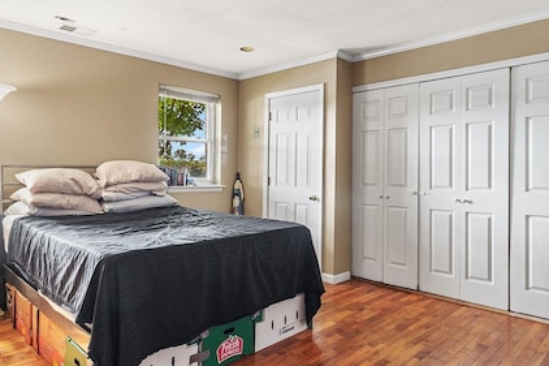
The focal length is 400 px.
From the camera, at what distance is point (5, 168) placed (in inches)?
131

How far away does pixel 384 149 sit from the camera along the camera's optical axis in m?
4.17

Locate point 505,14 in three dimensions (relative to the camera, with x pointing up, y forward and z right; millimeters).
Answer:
(1356, 3280, 1859)

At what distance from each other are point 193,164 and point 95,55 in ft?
5.45

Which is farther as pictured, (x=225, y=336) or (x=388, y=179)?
(x=388, y=179)

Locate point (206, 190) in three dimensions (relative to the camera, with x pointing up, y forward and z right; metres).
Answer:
(-0.10, 4.89, -0.86)

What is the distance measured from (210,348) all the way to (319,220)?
2.30 m

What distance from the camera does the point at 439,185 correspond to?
12.5ft

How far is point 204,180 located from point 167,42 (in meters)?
1.79

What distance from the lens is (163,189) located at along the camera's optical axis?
3885 mm

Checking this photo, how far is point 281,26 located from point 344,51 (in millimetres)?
1010

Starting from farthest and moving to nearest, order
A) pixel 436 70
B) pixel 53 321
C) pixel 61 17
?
pixel 436 70
pixel 61 17
pixel 53 321

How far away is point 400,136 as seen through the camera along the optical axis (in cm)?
406

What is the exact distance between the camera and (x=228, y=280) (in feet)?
7.64

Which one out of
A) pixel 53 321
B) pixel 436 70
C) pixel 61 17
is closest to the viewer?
pixel 53 321

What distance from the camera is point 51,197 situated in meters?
3.05

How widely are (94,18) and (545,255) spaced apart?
416cm

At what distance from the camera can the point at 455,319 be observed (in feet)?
10.7

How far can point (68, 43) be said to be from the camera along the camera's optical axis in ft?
12.1

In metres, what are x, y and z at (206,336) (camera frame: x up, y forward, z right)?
(-0.89, 2.27, -0.40)

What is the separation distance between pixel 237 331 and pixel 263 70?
3.39 meters

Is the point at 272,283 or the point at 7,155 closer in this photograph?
the point at 272,283

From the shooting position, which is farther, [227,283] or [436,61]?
[436,61]
